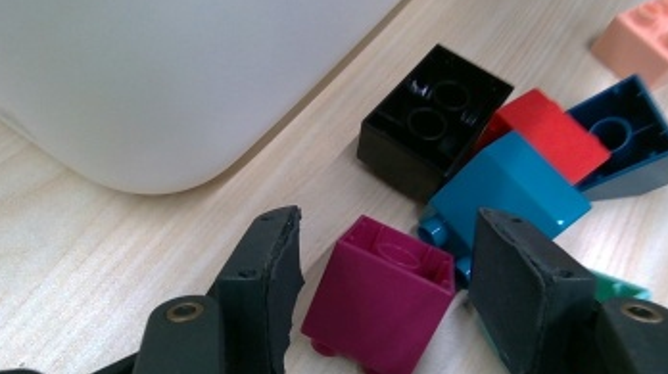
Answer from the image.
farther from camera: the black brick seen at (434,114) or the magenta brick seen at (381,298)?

black brick

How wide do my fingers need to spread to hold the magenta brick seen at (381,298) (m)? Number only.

0.030

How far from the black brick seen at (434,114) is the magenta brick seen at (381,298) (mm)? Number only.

71

